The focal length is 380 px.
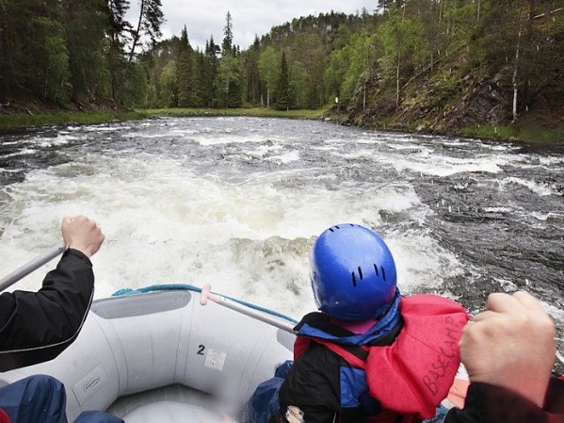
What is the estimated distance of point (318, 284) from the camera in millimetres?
1602

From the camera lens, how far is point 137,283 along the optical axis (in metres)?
4.73

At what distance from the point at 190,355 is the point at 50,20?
32.3 m

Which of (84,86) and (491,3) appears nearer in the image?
(491,3)

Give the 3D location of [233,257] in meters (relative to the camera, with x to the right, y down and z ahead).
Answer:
(-0.66, 0.62, 5.18)

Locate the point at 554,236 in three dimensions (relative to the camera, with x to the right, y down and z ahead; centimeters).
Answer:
(449, 42, 622)

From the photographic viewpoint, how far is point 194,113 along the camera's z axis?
59.5 metres

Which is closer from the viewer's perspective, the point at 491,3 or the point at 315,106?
the point at 491,3

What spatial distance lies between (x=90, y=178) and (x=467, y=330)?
10.1 meters

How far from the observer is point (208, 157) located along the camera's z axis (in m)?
13.5

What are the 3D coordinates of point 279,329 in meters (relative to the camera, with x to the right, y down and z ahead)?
(-0.02, 0.86, 2.78)

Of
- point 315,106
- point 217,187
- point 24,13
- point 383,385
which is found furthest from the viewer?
point 315,106

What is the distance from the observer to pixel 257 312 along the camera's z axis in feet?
8.52

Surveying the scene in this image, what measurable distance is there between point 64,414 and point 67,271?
0.84 m

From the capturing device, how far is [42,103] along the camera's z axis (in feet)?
90.2

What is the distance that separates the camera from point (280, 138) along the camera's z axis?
21.6 metres

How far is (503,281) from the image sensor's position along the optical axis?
480cm

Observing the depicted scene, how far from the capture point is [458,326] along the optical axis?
4.75 ft

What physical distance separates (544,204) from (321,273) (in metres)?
8.34

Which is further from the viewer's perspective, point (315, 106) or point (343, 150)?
point (315, 106)

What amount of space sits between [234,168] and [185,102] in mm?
61887

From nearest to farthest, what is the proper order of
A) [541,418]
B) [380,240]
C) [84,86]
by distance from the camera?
1. [541,418]
2. [380,240]
3. [84,86]

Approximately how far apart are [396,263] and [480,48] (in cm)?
2588
